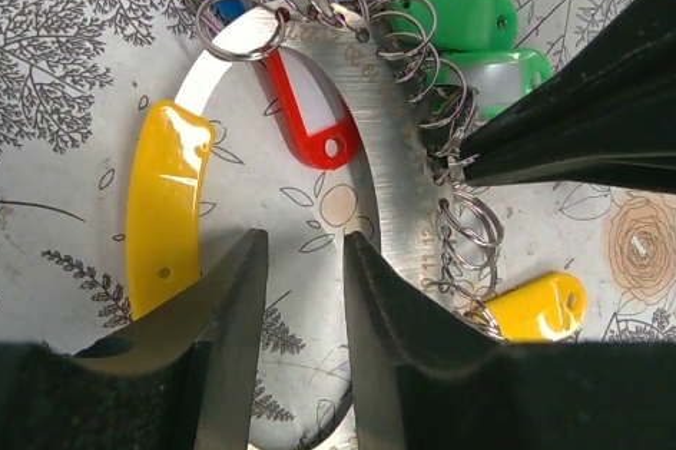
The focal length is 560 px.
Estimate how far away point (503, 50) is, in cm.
17.6
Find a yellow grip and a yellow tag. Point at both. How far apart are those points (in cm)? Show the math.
Yellow grip: pixel (176, 138), depth ≈ 13.5 cm
Yellow tag: pixel (546, 310), depth ≈ 18.1 cm
Gap across the image ≈ 12.1 cm
Depth gap = 18.1 - 13.5 = 4.6 cm
Straight-line distance = sqrt(gap across the image^2 + depth gap^2) = sqrt(12.1^2 + 4.6^2) = 12.9 cm
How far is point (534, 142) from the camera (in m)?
0.139
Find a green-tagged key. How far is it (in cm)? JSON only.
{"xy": [476, 13], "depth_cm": 17.6}
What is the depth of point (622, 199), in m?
0.204
